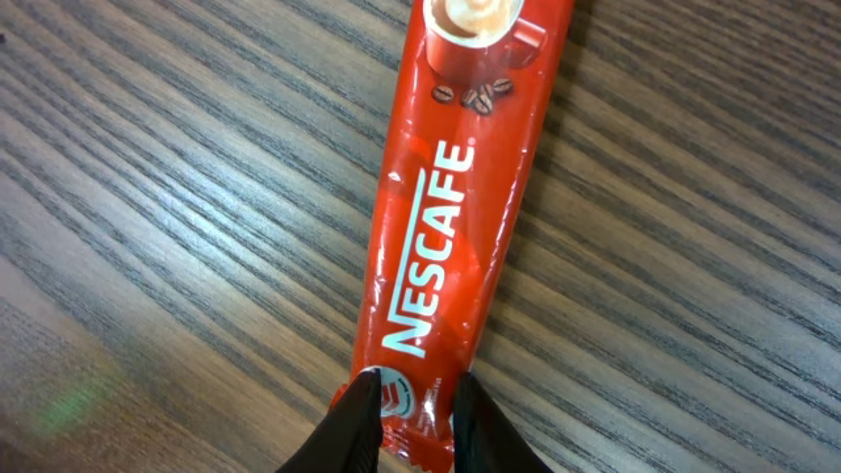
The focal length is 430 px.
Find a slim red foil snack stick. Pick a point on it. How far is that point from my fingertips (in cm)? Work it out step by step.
Where the fingertips would meet: at (415, 391), depth ≈ 9.5 cm
Slim red foil snack stick: at (482, 44), depth ≈ 7.6 cm
Ahead = object depth - fingertip depth = 7.6 - 9.5 = -1.9 cm
Right of the fingertips ≈ 1.2 cm
Down from the fingertips ≈ -6.9 cm
Distance = √(ahead² + right² + down²) = √((-1.9)² + 1.2² + (-6.9)²) = 7.3 cm
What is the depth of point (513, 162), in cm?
8.2
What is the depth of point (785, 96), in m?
0.077
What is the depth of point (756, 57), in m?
0.077
